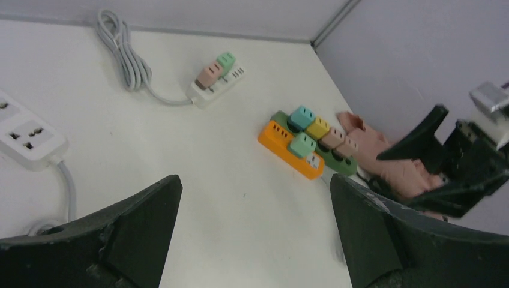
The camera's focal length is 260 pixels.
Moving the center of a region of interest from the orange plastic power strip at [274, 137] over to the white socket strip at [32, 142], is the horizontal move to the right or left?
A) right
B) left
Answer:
B
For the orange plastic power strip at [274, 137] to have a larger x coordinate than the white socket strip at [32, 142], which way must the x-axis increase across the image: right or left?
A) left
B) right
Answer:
B
